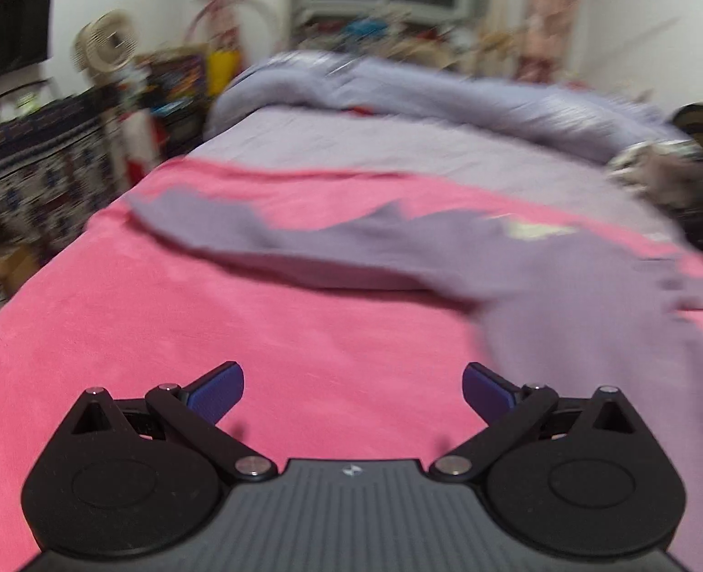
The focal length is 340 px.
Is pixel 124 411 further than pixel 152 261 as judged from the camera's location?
No

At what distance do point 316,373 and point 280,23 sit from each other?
8.173 ft

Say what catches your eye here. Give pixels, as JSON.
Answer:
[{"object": "fan", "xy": [106, 38]}]

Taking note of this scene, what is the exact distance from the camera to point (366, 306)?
0.841 feet

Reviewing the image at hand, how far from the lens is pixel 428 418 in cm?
18.2

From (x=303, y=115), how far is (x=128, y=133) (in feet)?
3.168

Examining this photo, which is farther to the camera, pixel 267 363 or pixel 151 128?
pixel 151 128

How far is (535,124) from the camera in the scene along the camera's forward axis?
2.848 feet

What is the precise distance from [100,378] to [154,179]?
35.3 centimetres

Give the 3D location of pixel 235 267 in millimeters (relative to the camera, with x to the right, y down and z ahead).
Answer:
(-99, -15, 280)

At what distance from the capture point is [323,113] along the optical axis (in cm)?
86.2

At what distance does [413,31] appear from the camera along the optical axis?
88.16 inches

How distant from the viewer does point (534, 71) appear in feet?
5.463

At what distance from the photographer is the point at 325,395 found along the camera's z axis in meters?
0.191

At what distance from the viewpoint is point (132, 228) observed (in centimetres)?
31.0

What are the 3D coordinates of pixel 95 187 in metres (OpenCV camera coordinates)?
(-1.035, -0.395, 1.047)

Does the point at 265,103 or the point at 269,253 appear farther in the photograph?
the point at 265,103

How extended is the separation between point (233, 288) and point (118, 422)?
0.196m
